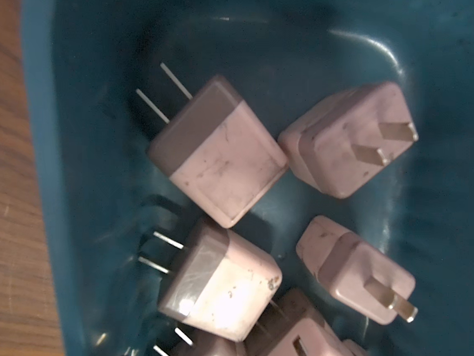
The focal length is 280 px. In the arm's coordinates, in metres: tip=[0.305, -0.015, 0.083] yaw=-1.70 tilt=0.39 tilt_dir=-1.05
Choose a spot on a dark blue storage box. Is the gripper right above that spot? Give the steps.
Dark blue storage box: at (50, 148)
Going straight down, the gripper lands at: (246, 293)
Gap right in the image ≈ -0.051 m
Gap up in the image ≈ 0.065 m
Image right, in the arm's axes = (cos(yaw), sin(yaw)) = (cos(-1.70), sin(-1.70)) = (-0.129, -0.992)
Image up, in the arm's axes = (-sin(yaw), cos(yaw)) = (0.992, -0.129)
Move = gap right × image right + gap up × image up = -0.051 × (-0.129, -0.992) + 0.065 × (0.992, -0.129) = (0.071, 0.042) m
New position = tip + move = (0.305, -0.015) + (0.071, 0.042) = (0.376, 0.027) m
Distance to move = √(0.071² + 0.042²) = 0.082 m
Lined up (within 0.02 m)? 0.082 ≥ 0.02, so no
